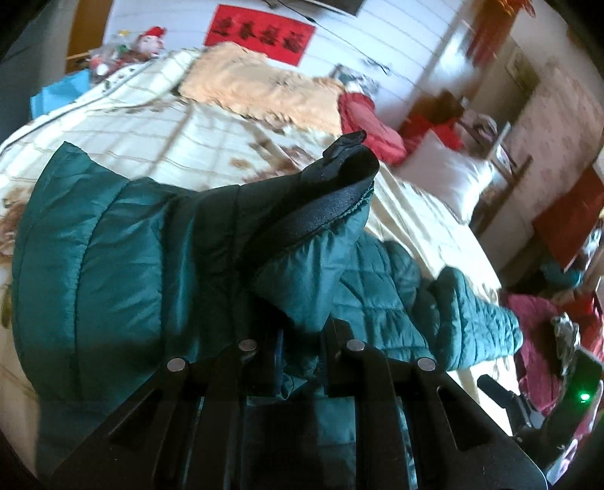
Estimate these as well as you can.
**Tell me how far into the scene the spot at 230,161 sits, measured from the camera. Round it.**
0.40 meters

**Tell me how far into the scene the spot at 207,135 sits, measured from the camera. Round it.**
0.43 meters

**Tell me how far into the scene the spot at 359,203 sits, measured from the camera. Round it.**
0.09 meters

**Tell me how far into the scene the spot at 210,86 sits, measured from the camera. Round it.**
0.65 meters

